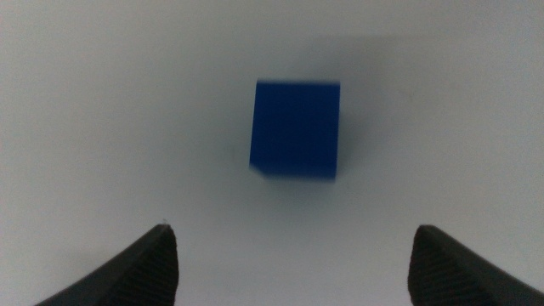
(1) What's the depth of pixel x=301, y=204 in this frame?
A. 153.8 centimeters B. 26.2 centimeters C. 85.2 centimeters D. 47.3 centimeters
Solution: B
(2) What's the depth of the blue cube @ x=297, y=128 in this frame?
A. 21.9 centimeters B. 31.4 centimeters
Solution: A
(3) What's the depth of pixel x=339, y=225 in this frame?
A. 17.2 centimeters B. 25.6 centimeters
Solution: B
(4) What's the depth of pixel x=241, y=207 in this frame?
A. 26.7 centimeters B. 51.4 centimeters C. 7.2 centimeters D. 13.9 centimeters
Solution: A
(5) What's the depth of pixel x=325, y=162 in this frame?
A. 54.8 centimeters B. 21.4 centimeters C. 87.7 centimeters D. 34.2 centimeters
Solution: B
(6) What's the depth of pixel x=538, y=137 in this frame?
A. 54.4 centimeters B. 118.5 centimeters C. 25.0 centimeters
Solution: C
